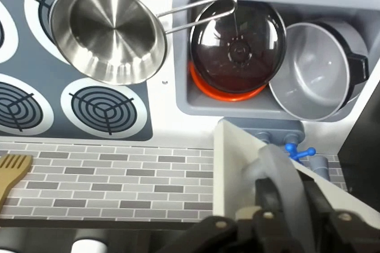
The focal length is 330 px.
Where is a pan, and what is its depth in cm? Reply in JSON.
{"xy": [110, 42], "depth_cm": 37.9}
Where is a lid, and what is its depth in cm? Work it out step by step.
Location: (239, 50)
Edges: (198, 73), (283, 25)
Size in pixels = √((283 − 198)² + (73 − 25)²) = 98 px
Physical size ≈ 11.9 cm
Distance = focal length × physical size ÷ size in pixels = 330 × 11.9 ÷ 98 = 40.1 cm
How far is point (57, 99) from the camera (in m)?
0.449
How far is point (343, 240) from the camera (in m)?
0.113
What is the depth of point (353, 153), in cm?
50.4
